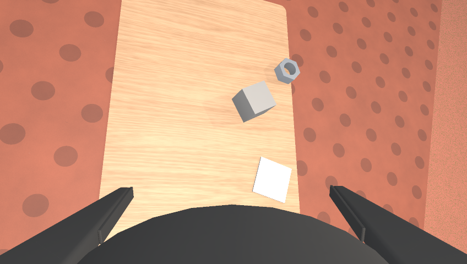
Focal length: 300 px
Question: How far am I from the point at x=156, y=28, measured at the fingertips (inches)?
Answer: 13.6 inches from the fingertips.

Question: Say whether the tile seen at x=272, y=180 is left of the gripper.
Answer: Nope

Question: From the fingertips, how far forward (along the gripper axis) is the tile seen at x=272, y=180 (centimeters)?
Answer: I'd say 26.4 centimeters.

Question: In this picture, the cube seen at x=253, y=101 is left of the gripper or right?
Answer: Confirmed: right.

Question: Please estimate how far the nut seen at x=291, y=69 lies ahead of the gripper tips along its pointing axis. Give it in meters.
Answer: 0.363 meters in the pointing direction.

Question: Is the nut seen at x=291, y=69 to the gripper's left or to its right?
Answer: From what I can see, right.

